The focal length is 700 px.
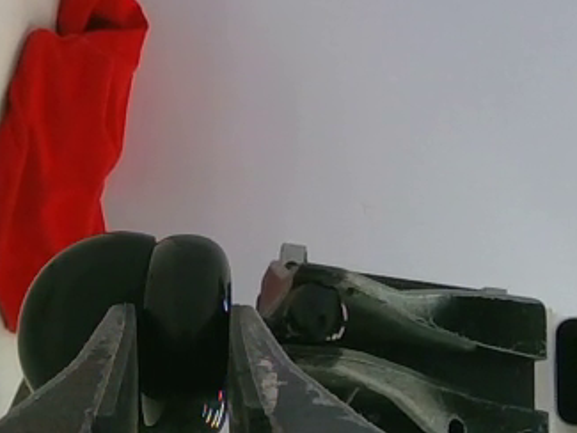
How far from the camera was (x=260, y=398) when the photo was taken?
94 millimetres

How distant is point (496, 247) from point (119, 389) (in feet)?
2.484

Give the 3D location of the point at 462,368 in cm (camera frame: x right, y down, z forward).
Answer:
(5.6, 5.0, 23.4)

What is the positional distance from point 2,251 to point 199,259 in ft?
1.151

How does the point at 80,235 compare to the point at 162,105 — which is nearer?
the point at 80,235

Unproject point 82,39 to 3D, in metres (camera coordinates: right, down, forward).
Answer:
(-0.166, -0.143, 0.543)

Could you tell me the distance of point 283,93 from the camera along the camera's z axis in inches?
28.77

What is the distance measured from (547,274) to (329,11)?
39.4 cm

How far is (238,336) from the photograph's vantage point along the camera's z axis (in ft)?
0.395

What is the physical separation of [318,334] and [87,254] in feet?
0.199

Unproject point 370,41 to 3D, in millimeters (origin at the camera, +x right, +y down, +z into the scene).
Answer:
(80, -176, 717)

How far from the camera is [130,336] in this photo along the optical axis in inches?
4.86

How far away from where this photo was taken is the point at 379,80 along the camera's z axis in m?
0.734

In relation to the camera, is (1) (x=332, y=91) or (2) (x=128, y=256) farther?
(1) (x=332, y=91)

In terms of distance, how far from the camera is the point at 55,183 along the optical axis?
1.572 feet

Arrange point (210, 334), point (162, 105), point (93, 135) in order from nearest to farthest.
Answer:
point (210, 334) < point (93, 135) < point (162, 105)

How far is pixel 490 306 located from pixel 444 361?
0.030 meters

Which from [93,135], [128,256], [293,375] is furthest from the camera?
[93,135]

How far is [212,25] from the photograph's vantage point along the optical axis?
0.698 metres

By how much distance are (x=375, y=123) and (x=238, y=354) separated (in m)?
0.655

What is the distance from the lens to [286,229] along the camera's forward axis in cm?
78.7

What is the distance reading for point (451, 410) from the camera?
21.9cm

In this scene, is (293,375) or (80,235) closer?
(293,375)
